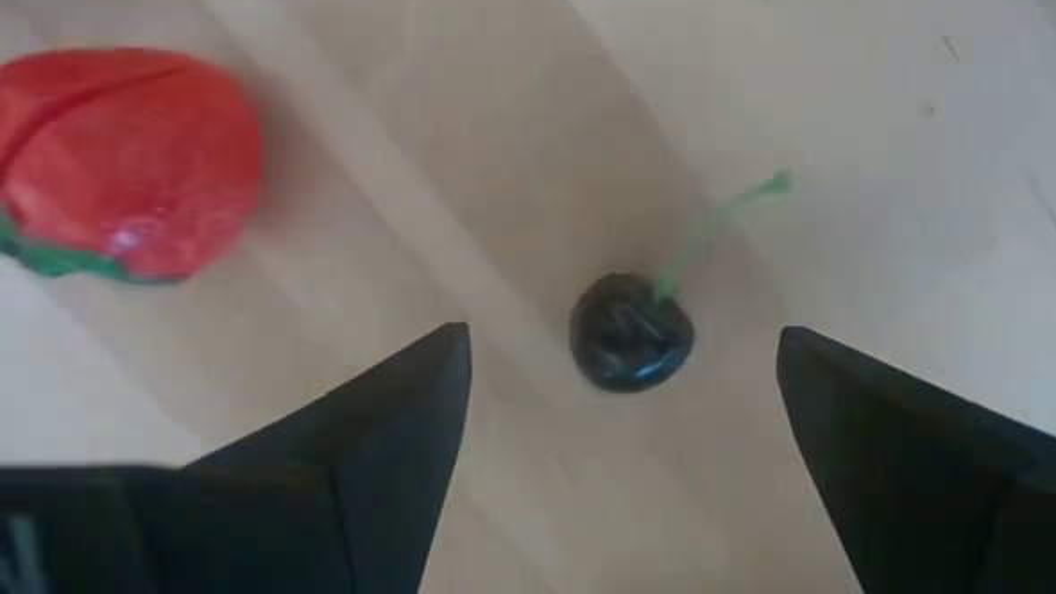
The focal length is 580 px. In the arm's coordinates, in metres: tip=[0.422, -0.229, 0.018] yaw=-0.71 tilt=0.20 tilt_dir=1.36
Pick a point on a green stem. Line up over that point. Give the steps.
Green stem: pixel (700, 240)
Where the gripper would land: (625, 361)
Offset right in the picture ≈ 0.015 m
Offset up in the picture ≈ 0.022 m
Picture right, in the arm's axes = (cos(yaw), sin(yaw)) = (cos(-0.71), sin(-0.71)) = (0.758, -0.652)
Picture up, in the arm's axes = (-sin(yaw), cos(yaw)) = (0.652, 0.758)
Move = offset right × picture right + offset up × picture up = 0.015 × (0.758, -0.652) + 0.022 × (0.652, 0.758) = (0.026, 0.007) m
Target = tip + move = (0.422, -0.229) + (0.026, 0.007) = (0.448, -0.222) m
Length of the move = √(0.026² + 0.007²) = 0.027 m
Lined up before moving (within 0.02 m)? 0.027 ≥ 0.02, so no
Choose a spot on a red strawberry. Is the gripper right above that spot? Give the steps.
Red strawberry: pixel (124, 161)
Where the gripper would land: (625, 361)
Offset right in the picture ≈ -0.083 m
Offset up in the picture ≈ 0.038 m
Picture right, in the arm's axes = (cos(yaw), sin(yaw)) = (cos(-0.71), sin(-0.71)) = (0.758, -0.652)
Picture up, in the arm's axes = (-sin(yaw), cos(yaw)) = (0.652, 0.758)
Move = offset right × picture right + offset up × picture up = -0.083 × (0.758, -0.652) + 0.038 × (0.652, 0.758) = (-0.038, 0.083) m
Target = tip + move = (0.422, -0.229) + (-0.038, 0.083) = (0.384, -0.146) m
Length of the move = √((-0.038)² + 0.083²) = 0.091 m
Lined up (within 0.02 m)? 0.091 ≥ 0.02, so no
